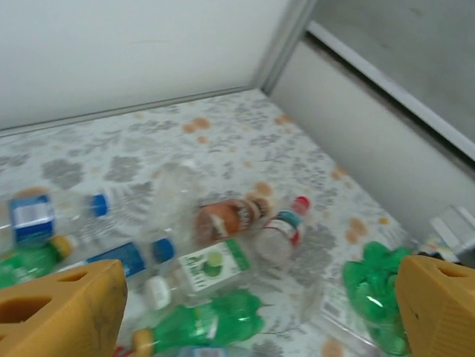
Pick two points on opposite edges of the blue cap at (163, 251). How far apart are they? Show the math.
Real span ≈ 2.9 cm
Opposite edges: (158, 240), (167, 259)
Span in the image = √((167 − 158)² + (259 − 240)²) = 21 px
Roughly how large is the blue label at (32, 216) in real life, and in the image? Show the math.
Real span ≈ 5.4 cm
Opposite edges: (29, 196), (36, 241)
Span in the image = √((36 − 29)² + (241 − 196)²) = 46 px
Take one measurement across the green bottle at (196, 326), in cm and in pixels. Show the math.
Real span ≈ 15.2 cm
Opposite edges: (133, 343), (257, 311)
Span in the image = √((257 − 133)² + (343 − 311)²) = 128 px
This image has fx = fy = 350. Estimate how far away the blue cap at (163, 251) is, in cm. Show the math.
Depth = focal length × real span ÷ span in the image = 350 × 2.9 ÷ 21 = 48.3 cm
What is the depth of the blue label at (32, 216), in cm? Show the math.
Depth = focal length × real span ÷ span in the image = 350 × 5.4 ÷ 46 = 41.1 cm
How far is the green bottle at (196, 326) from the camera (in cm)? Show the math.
Depth = focal length × real span ÷ span in the image = 350 × 15.2 ÷ 128 = 41.6 cm
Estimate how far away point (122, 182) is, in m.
0.564
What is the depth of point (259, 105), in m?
0.910
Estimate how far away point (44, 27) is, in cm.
51.3
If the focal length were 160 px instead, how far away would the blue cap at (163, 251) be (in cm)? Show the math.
Depth = focal length × real span ÷ span in the image = 160 × 2.9 ÷ 21 = 22.1 cm
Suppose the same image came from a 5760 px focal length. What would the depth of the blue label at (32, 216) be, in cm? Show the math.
Depth = focal length × real span ÷ span in the image = 5760 × 5.4 ÷ 46 = 676.2 cm
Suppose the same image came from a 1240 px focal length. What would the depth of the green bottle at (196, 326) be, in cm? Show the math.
Depth = focal length × real span ÷ span in the image = 1240 × 15.2 ÷ 128 = 147.2 cm
